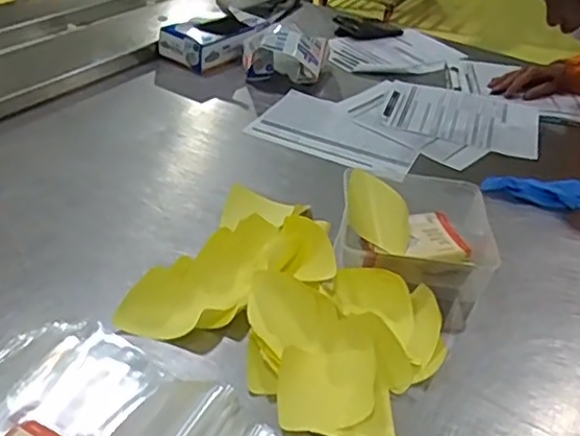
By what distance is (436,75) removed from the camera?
4.487 feet

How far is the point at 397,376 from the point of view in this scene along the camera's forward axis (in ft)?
2.261

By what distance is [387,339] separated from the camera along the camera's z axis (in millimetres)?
697

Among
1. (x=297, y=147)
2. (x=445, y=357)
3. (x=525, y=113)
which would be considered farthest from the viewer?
(x=525, y=113)

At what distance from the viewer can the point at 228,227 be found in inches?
31.57

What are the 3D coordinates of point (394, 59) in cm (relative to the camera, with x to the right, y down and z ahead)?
(24.0, -36.5, 146.0)

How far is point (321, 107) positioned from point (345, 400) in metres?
0.688

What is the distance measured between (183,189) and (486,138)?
55.9 centimetres

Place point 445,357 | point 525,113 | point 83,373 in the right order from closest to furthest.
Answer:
point 83,373 < point 445,357 < point 525,113

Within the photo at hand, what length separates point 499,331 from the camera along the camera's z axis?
2.534ft

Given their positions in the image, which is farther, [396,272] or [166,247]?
[166,247]

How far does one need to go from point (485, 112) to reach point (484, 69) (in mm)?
187

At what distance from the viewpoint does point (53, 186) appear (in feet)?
2.998

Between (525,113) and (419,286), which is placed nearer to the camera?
(419,286)

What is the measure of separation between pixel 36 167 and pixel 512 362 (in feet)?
2.291

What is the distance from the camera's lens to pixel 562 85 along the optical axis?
126.0 cm

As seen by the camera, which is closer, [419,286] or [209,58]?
[419,286]

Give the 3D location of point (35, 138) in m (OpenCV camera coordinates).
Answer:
(-0.405, -0.128, 1.008)

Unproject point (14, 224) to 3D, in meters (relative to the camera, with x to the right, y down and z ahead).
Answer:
(-0.364, 0.008, 0.842)

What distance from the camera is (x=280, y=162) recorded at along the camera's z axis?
106.5cm

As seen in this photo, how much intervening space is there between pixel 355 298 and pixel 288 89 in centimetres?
60.0

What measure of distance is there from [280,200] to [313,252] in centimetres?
19.9

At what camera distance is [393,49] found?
149.1cm
